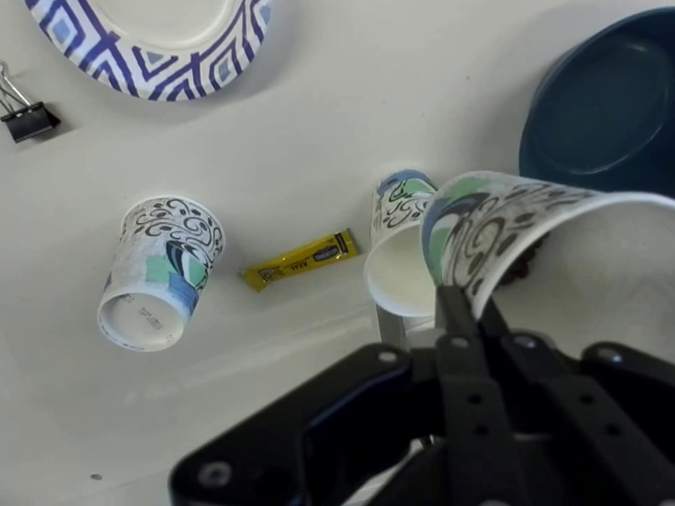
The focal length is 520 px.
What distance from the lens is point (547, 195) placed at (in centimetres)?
15.3

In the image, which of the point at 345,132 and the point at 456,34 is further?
the point at 345,132

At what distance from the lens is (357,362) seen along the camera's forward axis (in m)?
0.118

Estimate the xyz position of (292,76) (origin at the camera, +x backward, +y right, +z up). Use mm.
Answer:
(-395, -33, 134)

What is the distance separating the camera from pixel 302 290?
52.1 cm

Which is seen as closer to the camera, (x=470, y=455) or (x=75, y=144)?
(x=470, y=455)

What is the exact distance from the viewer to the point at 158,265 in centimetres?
38.6

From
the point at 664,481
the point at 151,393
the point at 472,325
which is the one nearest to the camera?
the point at 664,481

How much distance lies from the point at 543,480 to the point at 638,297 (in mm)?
115

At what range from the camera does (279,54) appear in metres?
0.385

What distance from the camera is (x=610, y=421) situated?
0.088 metres

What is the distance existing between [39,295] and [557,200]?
0.502 meters

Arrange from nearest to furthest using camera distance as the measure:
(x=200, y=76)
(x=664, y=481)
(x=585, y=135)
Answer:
1. (x=664, y=481)
2. (x=200, y=76)
3. (x=585, y=135)

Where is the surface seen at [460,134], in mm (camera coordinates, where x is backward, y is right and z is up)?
(-429, 104, 100)

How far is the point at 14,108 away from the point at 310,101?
218 mm

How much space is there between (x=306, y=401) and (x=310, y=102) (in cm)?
33.7

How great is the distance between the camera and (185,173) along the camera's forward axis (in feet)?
1.438

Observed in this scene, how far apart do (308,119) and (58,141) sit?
194mm

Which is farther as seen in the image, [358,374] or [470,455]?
[358,374]

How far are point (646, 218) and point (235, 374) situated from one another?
0.498 meters

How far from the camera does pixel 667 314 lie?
163mm

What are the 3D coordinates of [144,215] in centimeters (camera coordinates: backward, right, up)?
(-43.2, -15.6, 3.1)

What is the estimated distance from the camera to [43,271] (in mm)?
491
